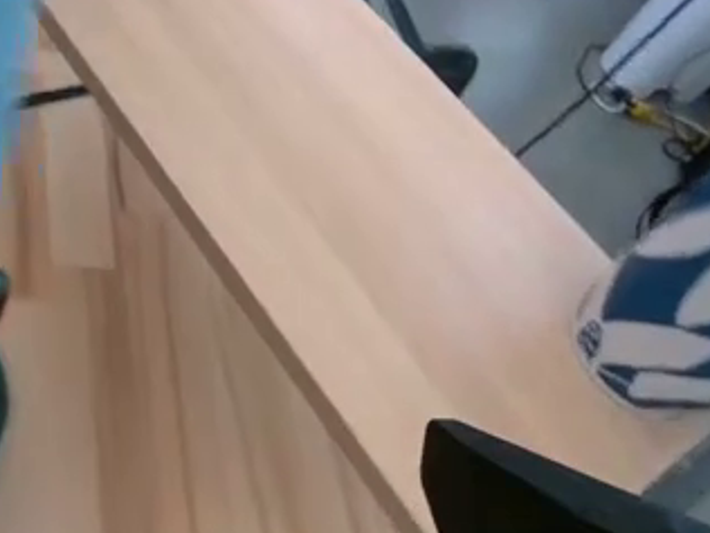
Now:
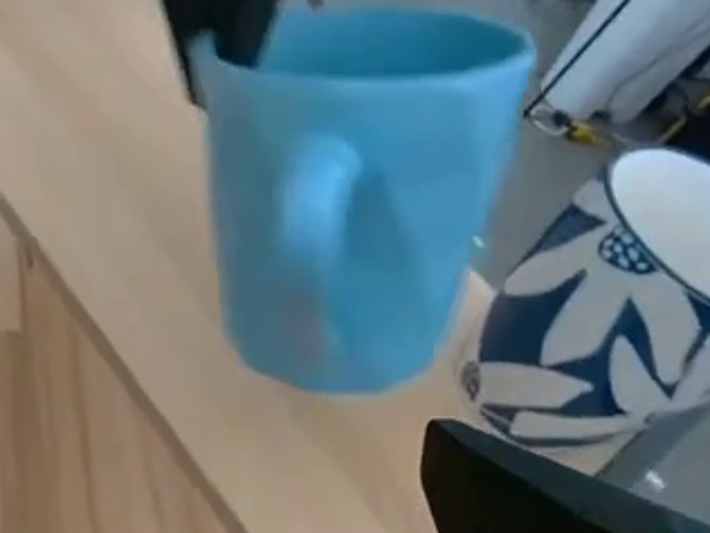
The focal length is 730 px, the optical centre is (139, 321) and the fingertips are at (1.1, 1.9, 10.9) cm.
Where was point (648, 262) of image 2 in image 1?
out of view
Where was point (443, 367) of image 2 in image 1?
[557, 326]
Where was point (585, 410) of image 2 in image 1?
out of view
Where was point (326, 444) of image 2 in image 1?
[448, 390]
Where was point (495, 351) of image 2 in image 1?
[622, 312]
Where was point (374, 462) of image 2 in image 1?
[493, 411]
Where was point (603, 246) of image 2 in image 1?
out of view
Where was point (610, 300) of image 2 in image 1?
out of view
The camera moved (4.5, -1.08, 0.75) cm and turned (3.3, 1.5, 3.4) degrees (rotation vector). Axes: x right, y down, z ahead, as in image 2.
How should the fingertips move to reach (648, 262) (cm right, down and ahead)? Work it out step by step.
In image 1: out of view, so can't triangulate
Estimated depth ≈ 22.4 cm
Right of the camera ≈ 15.8 cm
Down from the camera ≈ -1.9 cm
Offset = (right, down, depth) − fingertips = (15.8, -1.9, 22.4) − (1.1, 1.9, 10.9) = (14.7, -3.8, 11.5) cm
Is that point where the fingertips would close? no
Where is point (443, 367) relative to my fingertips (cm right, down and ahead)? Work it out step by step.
In image 1: (557, 326)
Lens distortion: small
Corrected for the turn = (557, 326) rotated by (-3.3, -1.5, -3.4) degrees = (533, 344)
Shift in x = 533 − 443 = 90 px
Pixels from centre = 533 − 139 = 394 px
Depth = (focal length × move right − pixels from centre × move ahead) / shift = (730 × 4.5 − 394 × 0.75) / 90 = (3285 − 295.5) / 90 = 2989.5 / 90 = 33.2 cm
Right of the camera = (x − centre x) × depth / focal length = (443 − 139) × 33.2 / 730 = 13.8 cm
Down from the camera = (y − centre y) × depth / focal length = (367 − 321) × 33.2 / 730 = 2.1 cm
Offset = (right, down, depth) − fingertips = (13.8, 2.1, 33.2) − (1.1, 1.9, 10.9) = (12.7, 0.2, 22.3) cm
Is that point where the fingertips would close? no
